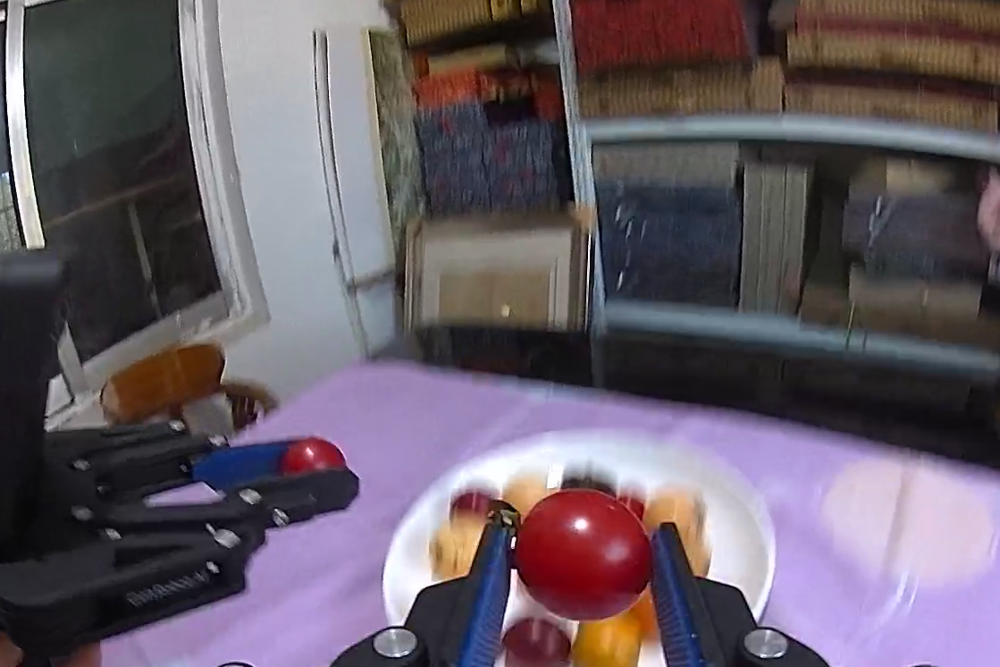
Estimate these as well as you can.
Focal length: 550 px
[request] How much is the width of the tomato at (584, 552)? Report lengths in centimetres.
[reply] 2.9 centimetres.
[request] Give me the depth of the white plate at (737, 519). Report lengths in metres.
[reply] 0.363 metres.
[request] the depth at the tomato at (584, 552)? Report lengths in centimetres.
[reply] 10.8 centimetres.
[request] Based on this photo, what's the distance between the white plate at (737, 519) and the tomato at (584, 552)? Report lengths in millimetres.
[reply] 282 millimetres.
